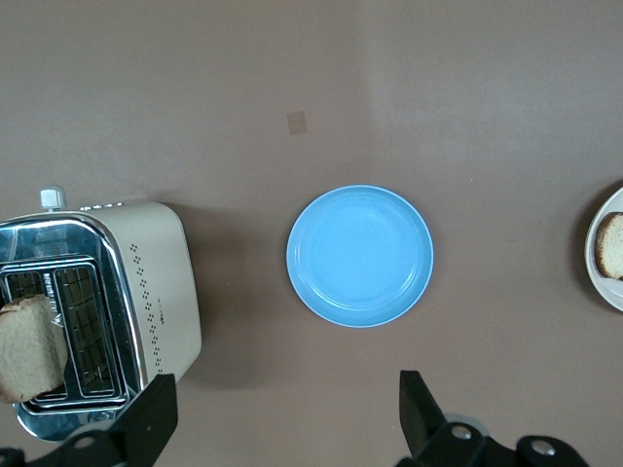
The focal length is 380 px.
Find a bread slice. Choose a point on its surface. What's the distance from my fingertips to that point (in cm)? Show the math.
Where the fingertips would meet: pixel (290, 380), depth: about 16.4 cm
Bread slice: pixel (33, 345), depth: about 38.0 cm
Forward = object depth - fingertip depth = 38.0 - 16.4 = 21.6 cm
Right of the fingertips: about -27.6 cm
Down from the fingertips: about 4.8 cm
Total distance = sqrt(forward^2 + right^2 + down^2) = sqrt(21.6^2 + (-27.6)^2 + 4.8^2) = 35.4 cm
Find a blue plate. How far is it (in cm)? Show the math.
Location: (360, 243)
Edges: (286, 255), (432, 255)
Apparent size = 432 - 286 = 146 px
Real size: about 19.9 cm
Distance from the camera = focal length * real size / apparent size = 380 * 19.9 / 146 = 51.8 cm
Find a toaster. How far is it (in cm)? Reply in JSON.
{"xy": [109, 263], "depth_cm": 37.0}
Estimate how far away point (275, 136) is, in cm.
51.6
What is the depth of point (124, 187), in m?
0.542
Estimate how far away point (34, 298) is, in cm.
38.6
